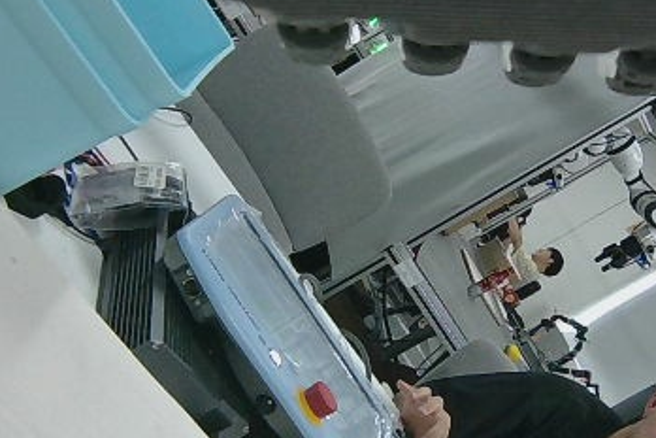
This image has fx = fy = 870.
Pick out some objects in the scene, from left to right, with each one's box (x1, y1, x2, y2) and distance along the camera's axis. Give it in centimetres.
clear plastic package: [68, 162, 189, 232], 72.9 cm
gray office chair: [181, 26, 390, 251], 176.7 cm

